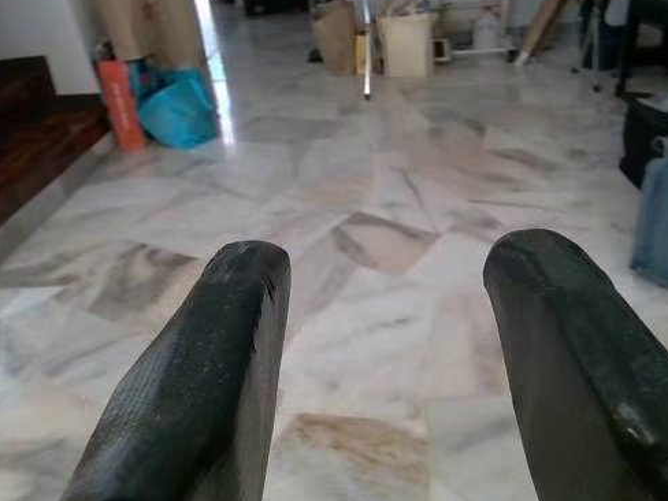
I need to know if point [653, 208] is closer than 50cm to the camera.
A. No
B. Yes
A.
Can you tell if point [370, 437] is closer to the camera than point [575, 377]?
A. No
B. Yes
A.
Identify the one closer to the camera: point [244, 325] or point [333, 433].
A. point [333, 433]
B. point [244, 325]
B.
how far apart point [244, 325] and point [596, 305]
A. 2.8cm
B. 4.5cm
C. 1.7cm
B.
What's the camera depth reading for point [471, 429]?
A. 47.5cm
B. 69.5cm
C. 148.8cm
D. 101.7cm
D.
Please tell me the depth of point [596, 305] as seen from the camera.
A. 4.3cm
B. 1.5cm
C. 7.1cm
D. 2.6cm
C.
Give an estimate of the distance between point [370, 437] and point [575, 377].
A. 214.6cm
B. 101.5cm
B.
